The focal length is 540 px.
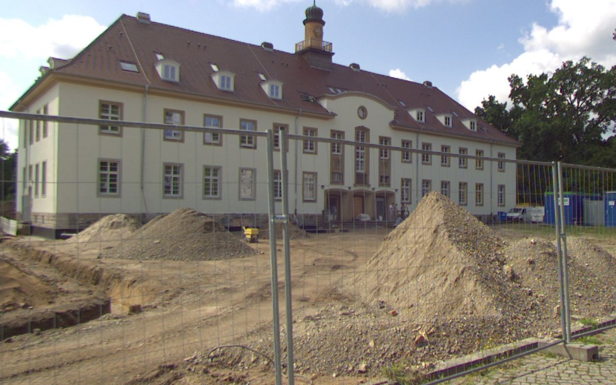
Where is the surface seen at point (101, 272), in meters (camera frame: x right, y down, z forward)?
(-6.80, 2.58, 18.60)

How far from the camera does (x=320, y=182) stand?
46649 millimetres

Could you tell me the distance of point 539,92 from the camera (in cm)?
7434

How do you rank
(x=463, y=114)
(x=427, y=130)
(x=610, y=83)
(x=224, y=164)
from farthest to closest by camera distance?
(x=610, y=83) → (x=463, y=114) → (x=427, y=130) → (x=224, y=164)

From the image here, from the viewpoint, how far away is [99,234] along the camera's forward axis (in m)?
27.7

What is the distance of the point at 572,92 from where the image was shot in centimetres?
7304

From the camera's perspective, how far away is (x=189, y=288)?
13.6m

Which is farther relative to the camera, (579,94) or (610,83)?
(579,94)

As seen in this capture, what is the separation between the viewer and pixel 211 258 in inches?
835

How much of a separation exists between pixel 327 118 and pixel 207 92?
1109cm

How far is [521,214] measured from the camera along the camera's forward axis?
5798cm

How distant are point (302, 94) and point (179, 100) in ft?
40.8

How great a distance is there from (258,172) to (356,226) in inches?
378

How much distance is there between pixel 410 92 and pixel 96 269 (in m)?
48.1

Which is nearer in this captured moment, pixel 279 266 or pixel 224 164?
pixel 279 266

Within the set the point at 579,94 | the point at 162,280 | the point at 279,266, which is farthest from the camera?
the point at 579,94

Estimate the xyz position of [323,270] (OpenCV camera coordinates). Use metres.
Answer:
(0.53, 2.45, 17.53)

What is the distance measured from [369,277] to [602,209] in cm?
3764

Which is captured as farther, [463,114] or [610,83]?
[610,83]

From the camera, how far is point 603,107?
7020 cm

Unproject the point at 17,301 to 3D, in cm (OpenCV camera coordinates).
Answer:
(-561, 204, 1109)

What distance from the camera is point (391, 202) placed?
2037 inches

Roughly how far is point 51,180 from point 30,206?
7.32 metres
